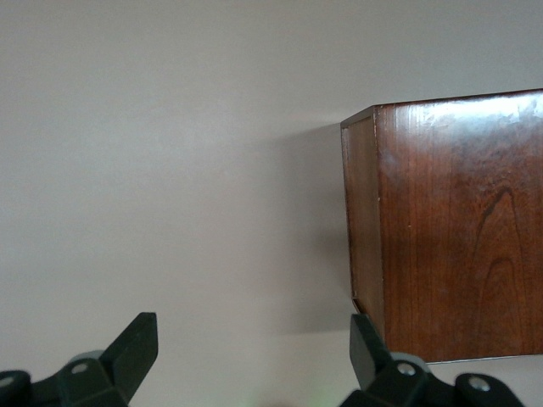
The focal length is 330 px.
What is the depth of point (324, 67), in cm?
58.2
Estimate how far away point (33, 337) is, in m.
0.664
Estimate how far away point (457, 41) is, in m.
0.573
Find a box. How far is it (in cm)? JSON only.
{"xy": [458, 230], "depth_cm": 40.8}
